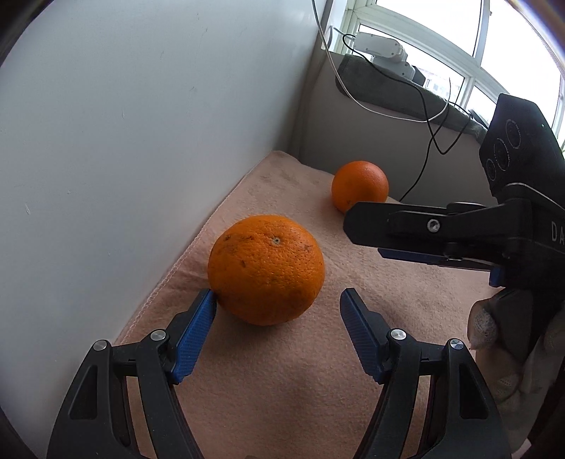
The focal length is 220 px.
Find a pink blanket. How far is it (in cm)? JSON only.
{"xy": [289, 389], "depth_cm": 10.4}
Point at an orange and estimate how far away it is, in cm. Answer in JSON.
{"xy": [265, 265], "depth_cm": 10.9}
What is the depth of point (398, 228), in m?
0.07
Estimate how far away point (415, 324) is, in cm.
14.9
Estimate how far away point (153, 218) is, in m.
0.10
